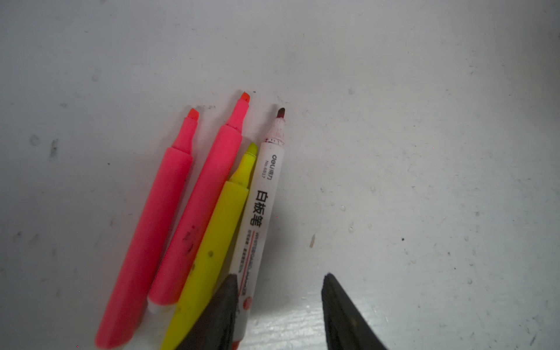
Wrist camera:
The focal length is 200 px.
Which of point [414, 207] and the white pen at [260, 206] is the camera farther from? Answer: point [414, 207]
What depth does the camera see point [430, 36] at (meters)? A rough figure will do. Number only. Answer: 0.17
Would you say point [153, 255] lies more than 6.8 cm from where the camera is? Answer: Yes.
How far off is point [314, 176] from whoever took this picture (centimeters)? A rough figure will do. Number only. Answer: 13
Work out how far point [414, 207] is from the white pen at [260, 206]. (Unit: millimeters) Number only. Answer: 115
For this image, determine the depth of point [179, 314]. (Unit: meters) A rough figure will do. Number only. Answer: 0.10
